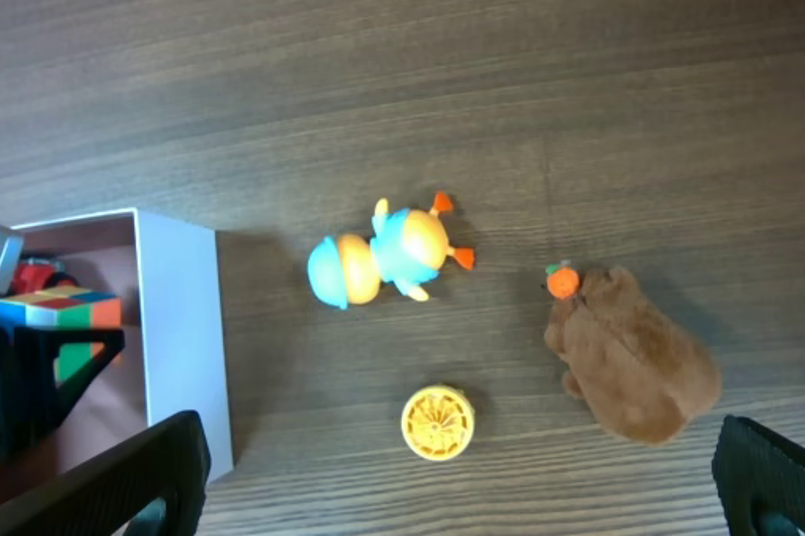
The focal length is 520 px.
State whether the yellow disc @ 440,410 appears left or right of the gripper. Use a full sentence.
Relative to the end effector, the yellow disc @ 440,410 falls on the left.
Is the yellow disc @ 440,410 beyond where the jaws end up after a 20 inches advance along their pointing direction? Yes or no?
no
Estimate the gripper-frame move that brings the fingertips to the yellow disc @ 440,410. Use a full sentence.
In the end effector's frame, the offset from the fingertips to the yellow disc @ 440,410 is 0.7 inches left, 7.2 inches down and 8.3 inches forward.
